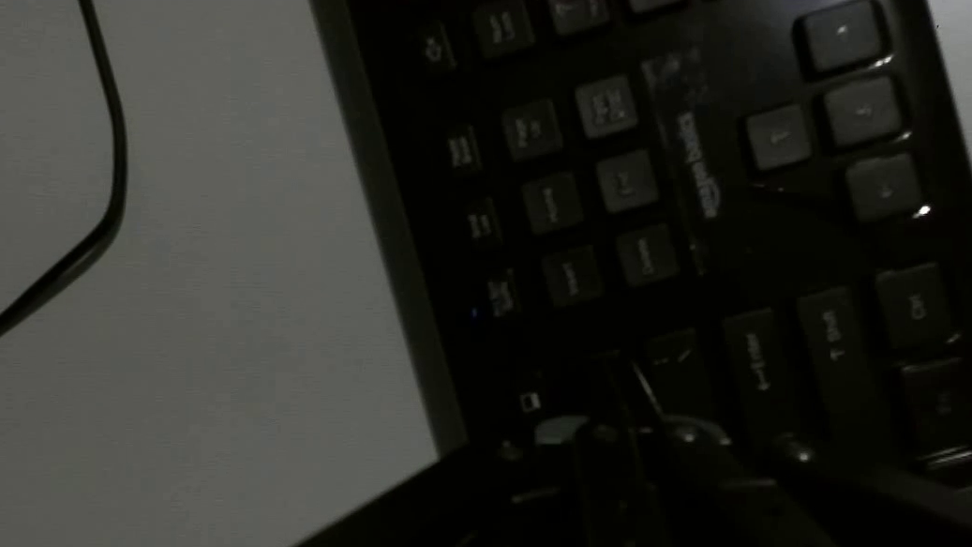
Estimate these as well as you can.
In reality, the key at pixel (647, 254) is 1.4 cm wide.
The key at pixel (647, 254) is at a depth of 17.3 cm.
